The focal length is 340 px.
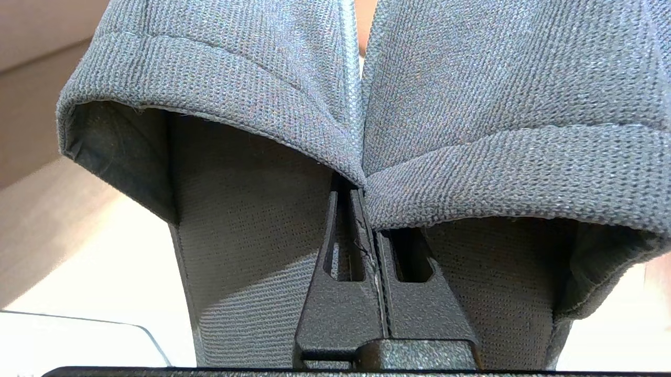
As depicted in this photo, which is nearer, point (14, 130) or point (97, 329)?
point (97, 329)

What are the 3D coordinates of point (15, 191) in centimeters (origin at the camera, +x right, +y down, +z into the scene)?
(-75.0, 0.6, 77.6)

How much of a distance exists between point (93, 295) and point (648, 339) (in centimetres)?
121.7

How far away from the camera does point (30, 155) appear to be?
835 millimetres

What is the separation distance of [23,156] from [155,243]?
1.411 feet

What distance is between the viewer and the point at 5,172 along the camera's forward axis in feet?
2.630

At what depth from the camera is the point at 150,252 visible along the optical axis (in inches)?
29.24

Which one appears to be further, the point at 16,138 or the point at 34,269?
the point at 16,138

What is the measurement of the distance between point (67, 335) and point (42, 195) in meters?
0.530

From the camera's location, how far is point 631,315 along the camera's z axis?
31.27 inches

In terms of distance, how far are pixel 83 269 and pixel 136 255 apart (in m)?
0.101

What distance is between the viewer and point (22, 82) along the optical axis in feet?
3.147

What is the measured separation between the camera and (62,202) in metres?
0.777

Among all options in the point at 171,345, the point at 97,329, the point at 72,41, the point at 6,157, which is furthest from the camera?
the point at 72,41

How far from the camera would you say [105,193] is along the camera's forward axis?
80.7 centimetres

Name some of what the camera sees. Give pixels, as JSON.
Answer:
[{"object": "grey-blue fabric slippers", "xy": [220, 63]}]

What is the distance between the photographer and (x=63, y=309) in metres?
0.654

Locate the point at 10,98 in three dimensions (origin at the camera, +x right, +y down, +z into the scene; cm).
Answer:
(-90.7, -25.1, 92.3)
